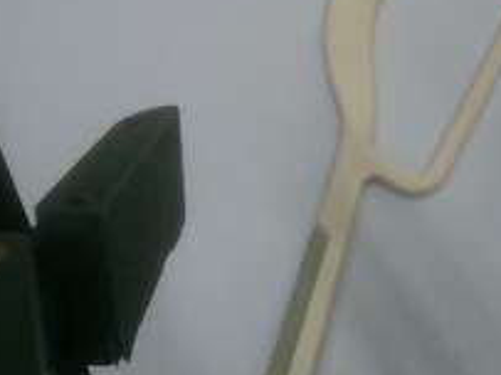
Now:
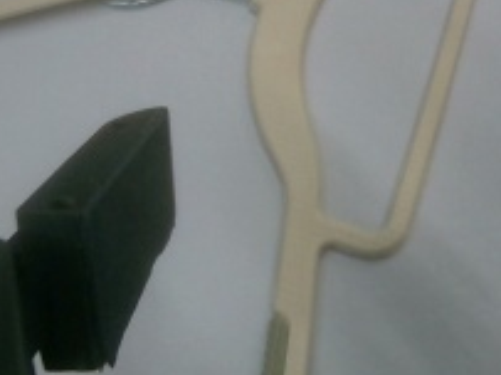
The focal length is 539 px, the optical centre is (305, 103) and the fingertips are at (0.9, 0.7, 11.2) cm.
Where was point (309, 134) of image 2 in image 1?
[371, 81]
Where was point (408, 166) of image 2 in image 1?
[456, 123]
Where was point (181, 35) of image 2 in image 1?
out of view
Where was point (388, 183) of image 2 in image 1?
[435, 135]
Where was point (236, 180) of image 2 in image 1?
[300, 110]
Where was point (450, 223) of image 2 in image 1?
[485, 178]
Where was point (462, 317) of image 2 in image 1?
[481, 259]
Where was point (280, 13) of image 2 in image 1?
out of view
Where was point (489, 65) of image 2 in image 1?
out of view
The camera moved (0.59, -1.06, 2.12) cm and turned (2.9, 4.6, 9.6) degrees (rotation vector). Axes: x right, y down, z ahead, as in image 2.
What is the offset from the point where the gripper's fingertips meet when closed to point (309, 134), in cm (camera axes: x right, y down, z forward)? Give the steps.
Same point in image 1: (371, 81)
Lens distortion: small
With the camera's turn undone = (371, 81) rotated by (-2.9, -4.6, -9.6) degrees = (325, 101)
Parallax in y = 101 - 134 = -33 px
Pixels from centre = 101 - 103 = -2 px
Depth = (focal length · move down - pixels from centre · move ahead) / parallax = (539 · (-1.06) - (-2) · 2.12) / (-33) = (-571.34 - (-4.24)) / (-33) = -567.1 / (-33) = 17.2 cm
Right of the camera = (x - centre x) · depth / focal length = (309 - 305) · 17.2 / 539 = 0.1 cm
Down from the camera = (y - centre y) · depth / focal length = (134 - 103) · 17.2 / 539 = 1.0 cm
Offset = (right, down, depth) - fingertips = (0.1, 1.0, 17.2) - (0.9, 0.7, 11.2) = (-0.8, 0.3, 6.0) cm
Between the fingers? no
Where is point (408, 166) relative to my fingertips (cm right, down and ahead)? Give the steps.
Same point in image 1: (456, 123)
Lens distortion: small
With the camera's turn undone = (456, 123) rotated by (-2.9, -4.6, -9.6) degrees = (414, 128)
Parallax in y = 128 - 166 = -38 px
Pixels from centre = 128 - 103 = 25 px
Depth = (focal length · move down - pixels from centre · move ahead) / parallax = (539 · (-1.06) - 25 · 2.12) / (-38) = (-571.34 - 53) / (-38) = -624.34 / (-38) = 16.4 cm
Right of the camera = (x - centre x) · depth / focal length = (408 - 305) · 16.4 / 539 = 3.1 cm
Down from the camera = (y - centre y) · depth / focal length = (166 - 103) · 16.4 / 539 = 1.9 cm
Offset = (right, down, depth) - fingertips = (3.1, 1.9, 16.4) - (0.9, 0.7, 11.2) = (2.2, 1.2, 5.2) cm
Between the fingers? no
